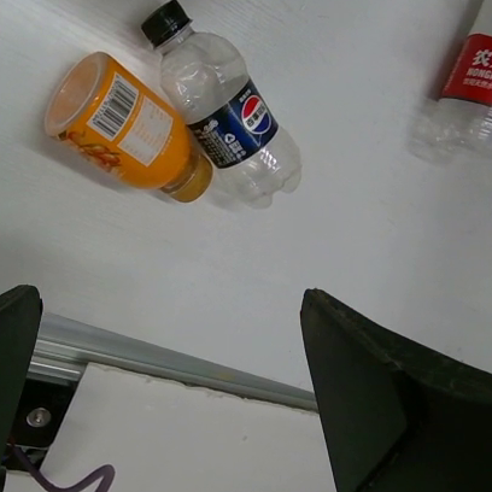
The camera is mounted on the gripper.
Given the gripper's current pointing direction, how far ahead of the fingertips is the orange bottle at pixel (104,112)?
153mm
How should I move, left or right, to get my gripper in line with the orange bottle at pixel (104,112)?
Left
